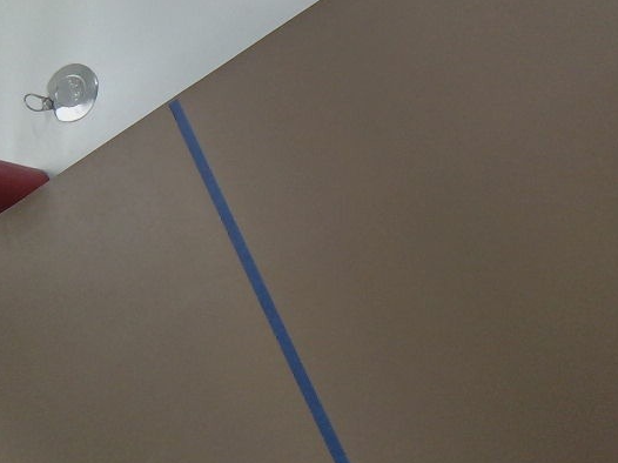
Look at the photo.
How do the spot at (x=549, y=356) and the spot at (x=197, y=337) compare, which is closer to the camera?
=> spot at (x=549, y=356)
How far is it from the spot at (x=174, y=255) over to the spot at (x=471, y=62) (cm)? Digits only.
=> 27.5
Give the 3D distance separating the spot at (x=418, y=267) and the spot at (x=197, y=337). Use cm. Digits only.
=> 18.4
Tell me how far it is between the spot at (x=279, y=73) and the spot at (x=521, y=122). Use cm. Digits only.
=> 18.8
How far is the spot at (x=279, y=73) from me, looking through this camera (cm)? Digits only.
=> 43.6
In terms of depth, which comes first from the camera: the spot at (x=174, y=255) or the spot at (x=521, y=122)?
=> spot at (x=521, y=122)
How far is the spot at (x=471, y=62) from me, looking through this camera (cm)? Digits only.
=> 38.9
